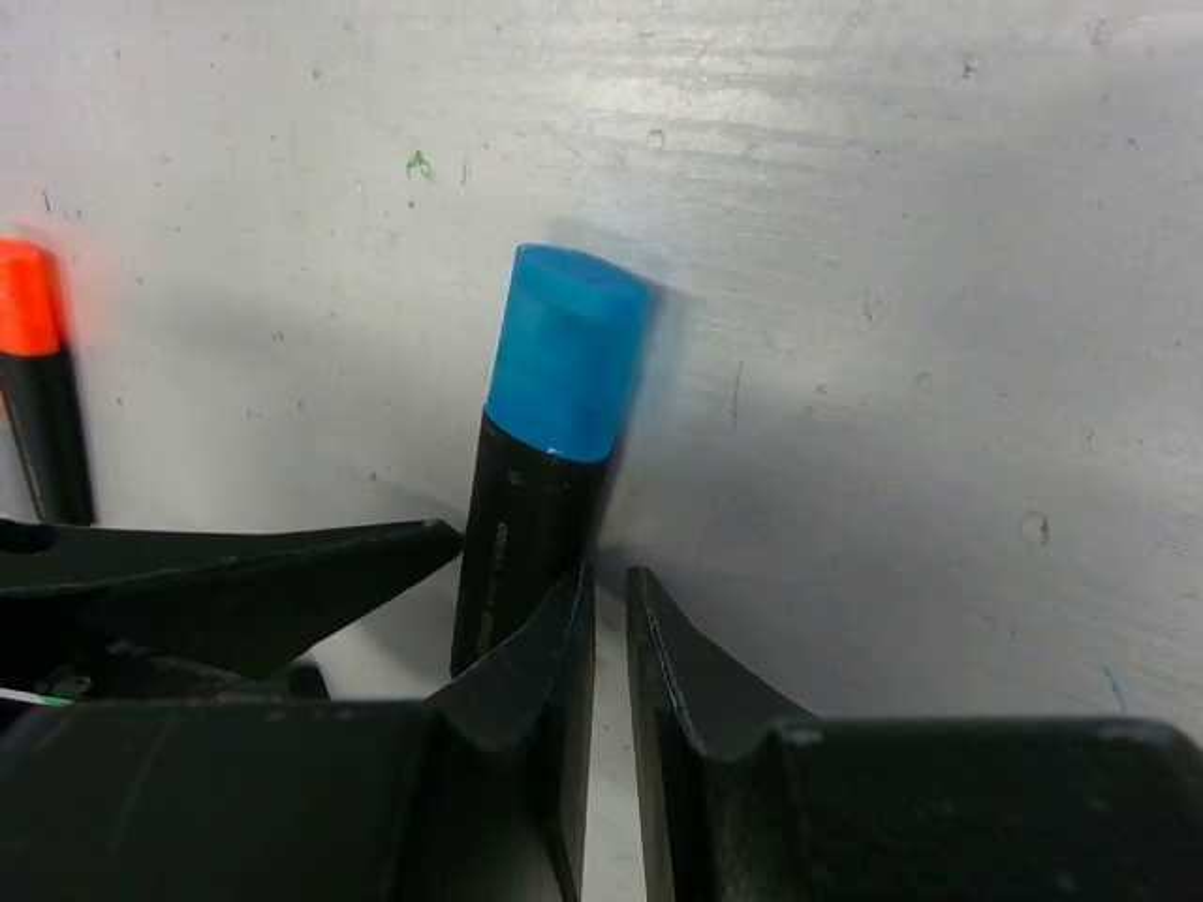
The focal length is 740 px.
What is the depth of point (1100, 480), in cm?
10.4
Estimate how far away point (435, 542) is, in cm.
16.7
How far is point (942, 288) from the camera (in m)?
0.107
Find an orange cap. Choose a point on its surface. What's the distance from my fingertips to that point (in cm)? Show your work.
Where the fingertips would meet: at (609, 551), depth ≈ 14.9 cm
Orange cap: at (31, 333), depth ≈ 23.5 cm
Forward = object depth - fingertip depth = 23.5 - 14.9 = 8.6 cm
Right of the fingertips ≈ -18.7 cm
Down from the fingertips ≈ -5.9 cm
Distance = √(forward² + right² + down²) = √(8.6² + (-18.7)² + (-5.9)²) = 21.4 cm
